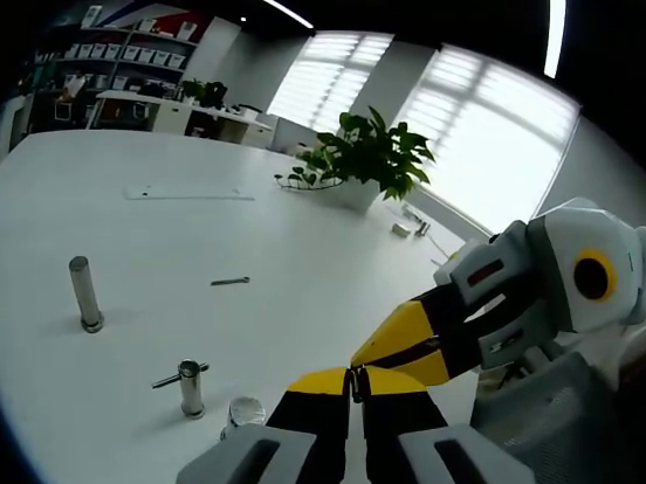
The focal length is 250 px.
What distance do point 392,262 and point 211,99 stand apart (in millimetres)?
3519

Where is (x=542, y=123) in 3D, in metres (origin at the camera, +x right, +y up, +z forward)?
(2.089, 1.253, 1.492)

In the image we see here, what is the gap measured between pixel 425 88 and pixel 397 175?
88.89 inches

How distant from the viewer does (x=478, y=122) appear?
193.7 cm

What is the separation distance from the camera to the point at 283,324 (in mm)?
261

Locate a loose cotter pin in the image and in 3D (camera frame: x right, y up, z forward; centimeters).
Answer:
(229, 282), at (-11.3, -4.7, 28.1)

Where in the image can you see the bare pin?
[82,294]

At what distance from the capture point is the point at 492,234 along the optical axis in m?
1.909

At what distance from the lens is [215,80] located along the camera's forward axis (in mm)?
4020

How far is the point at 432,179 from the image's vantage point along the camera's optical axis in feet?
7.496

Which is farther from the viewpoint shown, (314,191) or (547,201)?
(547,201)

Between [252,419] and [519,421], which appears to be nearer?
[252,419]

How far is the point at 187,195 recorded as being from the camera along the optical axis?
422 millimetres

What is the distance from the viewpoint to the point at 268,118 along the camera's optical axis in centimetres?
372.7

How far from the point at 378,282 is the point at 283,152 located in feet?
4.605

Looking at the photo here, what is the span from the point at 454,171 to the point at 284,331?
96.45 inches

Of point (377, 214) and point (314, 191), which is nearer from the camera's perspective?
point (314, 191)

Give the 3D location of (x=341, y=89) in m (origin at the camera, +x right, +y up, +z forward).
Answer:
(0.190, 2.133, 2.971)

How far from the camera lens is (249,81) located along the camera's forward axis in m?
4.219

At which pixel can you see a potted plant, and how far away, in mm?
[365,161], 766 mm
